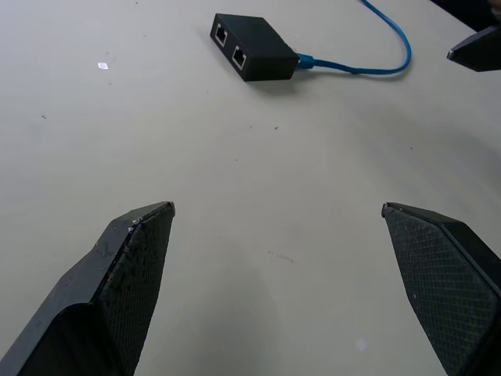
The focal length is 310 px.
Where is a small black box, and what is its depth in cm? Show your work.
Pixel: (253, 47)
Edges: (222, 14), (281, 79)
Size in the image = √((281 − 222)² + (79 − 14)²) = 88 px
Real size ≈ 6.4 cm
Distance from the camera = focal length × real size ÷ size in the image = 310 × 6.4 ÷ 88 = 22.5 cm
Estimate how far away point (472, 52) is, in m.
0.21
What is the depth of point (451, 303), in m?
0.07
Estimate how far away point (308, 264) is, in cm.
15.1
